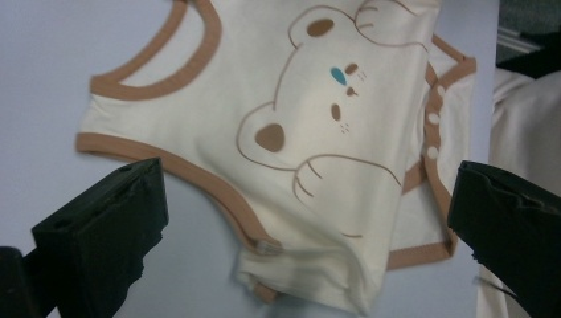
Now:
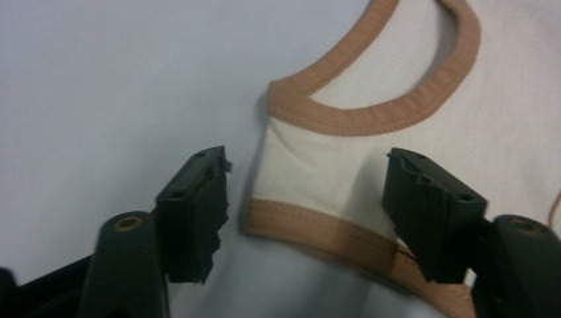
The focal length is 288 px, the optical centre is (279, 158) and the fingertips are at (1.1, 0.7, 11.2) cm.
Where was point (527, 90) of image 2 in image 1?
[243, 66]
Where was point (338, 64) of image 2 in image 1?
[139, 63]
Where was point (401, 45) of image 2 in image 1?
[176, 49]
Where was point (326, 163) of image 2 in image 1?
[123, 113]
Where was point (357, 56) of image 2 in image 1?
[151, 57]
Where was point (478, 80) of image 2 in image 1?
[217, 63]
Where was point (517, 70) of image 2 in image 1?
[240, 56]
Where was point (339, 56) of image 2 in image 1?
[140, 58]
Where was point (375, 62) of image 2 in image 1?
[160, 60]
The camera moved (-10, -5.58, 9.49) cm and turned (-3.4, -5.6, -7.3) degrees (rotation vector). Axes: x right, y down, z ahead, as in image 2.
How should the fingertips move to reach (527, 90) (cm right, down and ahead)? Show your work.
In image 1: (243, 66)
Lens distortion: small
With the camera's turn undone = (243, 66) rotated by (3.4, 5.6, 7.3) degrees = (284, 45)
Shift in x = 284 - 527 = -243 px
Pixels from centre = 284 - 279 = 5 px
Depth = (focal length * move right - pixels from centre * move ahead) / shift = (288 * (-10) - 5 * 9.49) / (-243) = (-2880 - 47.45) / (-243) = -2927.45 / (-243) = 12.0 cm
Right of the camera ≈ 10.5 cm
Down from the camera ≈ -2.9 cm
Offset = (right, down, depth) - fingertips = (10.5, -2.9, 12.0) - (1.1, 0.7, 11.2) = (9.4, -3.6, 0.8) cm
Is that point where the fingertips would close? no
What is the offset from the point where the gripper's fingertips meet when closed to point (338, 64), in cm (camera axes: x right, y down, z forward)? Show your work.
In image 1: (139, 63)
Lens distortion: small
With the camera's turn undone = (139, 63) rotated by (3.4, 5.6, 7.3) degrees = (183, 33)
Shift in x = 183 - 338 = -155 px
Pixels from centre = 183 - 279 = -96 px
Depth = (focal length * move right - pixels from centre * move ahead) / shift = (288 * (-10) - (-96) * 9.49) / (-155) = (-2880 - (-911.04)) / (-155) = -1968.96 / (-155) = 12.7 cm
Right of the camera = (x - centre x) * depth / focal length = (338 - 279) * 12.7 / 288 = 2.6 cm
Down from the camera = (y - centre y) * depth / focal length = (64 - 158) * 12.7 / 288 = -4.1 cm
Offset = (right, down, depth) - fingertips = (2.6, -4.1, 12.7) - (1.1, 0.7, 11.2) = (1.5, -4.8, 1.5) cm
Is that point where the fingertips would close? no
